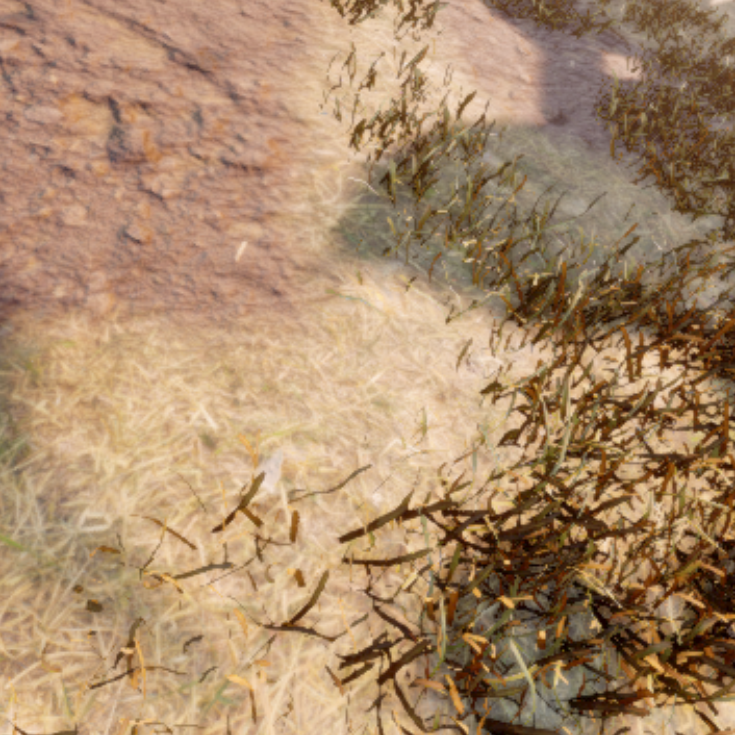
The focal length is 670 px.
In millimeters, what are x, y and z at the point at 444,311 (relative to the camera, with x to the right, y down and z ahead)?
(504, -370, 4216)

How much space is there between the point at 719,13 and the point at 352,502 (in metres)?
9.65

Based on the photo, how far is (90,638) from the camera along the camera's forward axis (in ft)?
8.73

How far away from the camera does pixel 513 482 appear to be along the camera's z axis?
11.6ft

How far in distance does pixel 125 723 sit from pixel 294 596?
2.65ft

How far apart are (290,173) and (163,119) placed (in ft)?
3.16

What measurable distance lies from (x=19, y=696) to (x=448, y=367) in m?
2.51

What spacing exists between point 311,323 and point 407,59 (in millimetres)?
3597

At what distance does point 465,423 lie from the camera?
373 centimetres

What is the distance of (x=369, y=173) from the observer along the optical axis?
4.75m

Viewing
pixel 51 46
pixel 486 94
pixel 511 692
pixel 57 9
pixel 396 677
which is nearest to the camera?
pixel 511 692

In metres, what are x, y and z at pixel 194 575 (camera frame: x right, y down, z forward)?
(-0.71, 0.85, 2.89)

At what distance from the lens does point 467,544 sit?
312cm

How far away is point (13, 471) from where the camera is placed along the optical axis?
296 centimetres

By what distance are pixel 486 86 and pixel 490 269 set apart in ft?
8.67

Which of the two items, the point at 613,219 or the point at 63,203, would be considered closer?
the point at 63,203

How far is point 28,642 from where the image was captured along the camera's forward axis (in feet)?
8.54

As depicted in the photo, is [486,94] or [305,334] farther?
[486,94]

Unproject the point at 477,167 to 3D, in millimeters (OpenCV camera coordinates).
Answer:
(921, -1656, 5337)

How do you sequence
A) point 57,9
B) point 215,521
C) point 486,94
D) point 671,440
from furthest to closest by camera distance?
1. point 486,94
2. point 57,9
3. point 671,440
4. point 215,521

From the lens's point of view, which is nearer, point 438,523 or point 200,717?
point 200,717

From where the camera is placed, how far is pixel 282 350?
3702 millimetres

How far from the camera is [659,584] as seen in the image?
3.47 m
